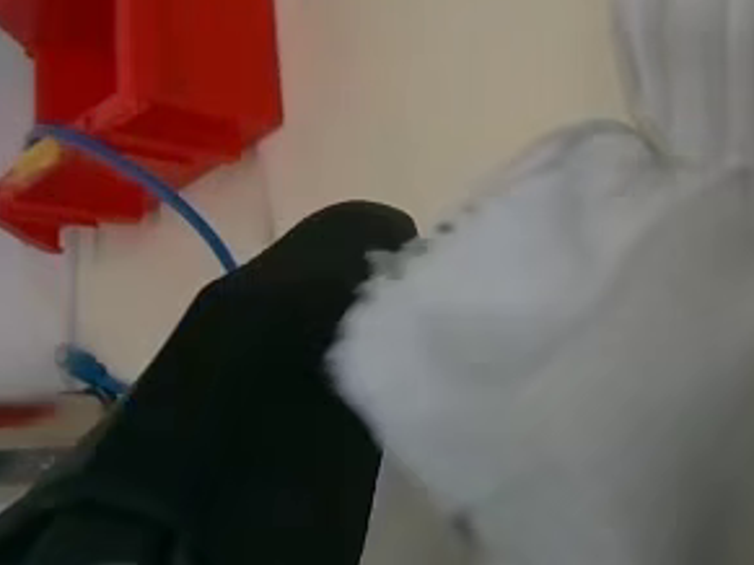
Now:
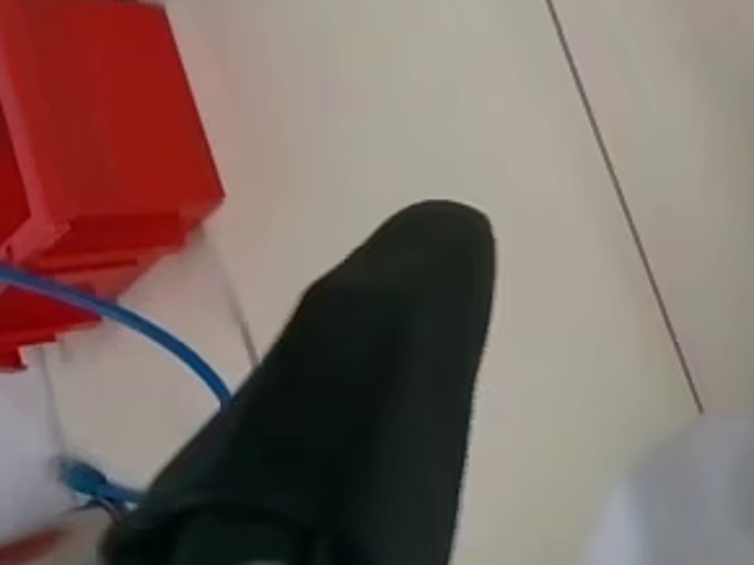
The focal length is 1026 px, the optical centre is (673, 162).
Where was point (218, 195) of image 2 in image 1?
[277, 119]
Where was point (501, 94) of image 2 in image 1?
[559, 52]
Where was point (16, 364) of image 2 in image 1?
[54, 245]
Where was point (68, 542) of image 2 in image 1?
[58, 419]
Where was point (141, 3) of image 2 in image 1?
out of view
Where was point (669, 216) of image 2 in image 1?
hidden
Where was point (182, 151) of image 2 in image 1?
[257, 72]
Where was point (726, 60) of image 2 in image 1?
out of view
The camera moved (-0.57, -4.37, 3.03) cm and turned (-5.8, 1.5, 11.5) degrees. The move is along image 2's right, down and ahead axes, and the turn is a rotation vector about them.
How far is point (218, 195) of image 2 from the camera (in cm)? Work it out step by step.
In image 1: (277, 119)
Lens distortion: small
Corrected for the turn = (277, 119) rotated by (5.8, -1.5, -11.5) degrees = (233, 98)
Disparity in y = 98 - 195 = -97 px
Pixels from centre = 98 - 162 = -64 px
Depth = (focal length * move down - pixels from centre * move ahead) / disparity = (1026 * (-4.37) - (-64) * 3.03) / (-97) = (-4483.62 - (-193.92)) / (-97) = -4289.7 / (-97) = 44.2 cm
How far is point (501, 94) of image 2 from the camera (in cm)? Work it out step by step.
In image 1: (559, 52)
Lens distortion: small
Corrected for the turn = (559, 52) rotated by (5.8, -1.5, -11.5) degrees = (499, -26)
Disparity in y = -26 - 94 = -120 px
Pixels from centre = -26 - 162 = -188 px
Depth = (focal length * move down - pixels from centre * move ahead) / disparity = (1026 * (-4.37) - (-188) * 3.03) / (-120) = (-4483.62 - (-569.64)) / (-120) = -3913.98 / (-120) = 32.6 cm
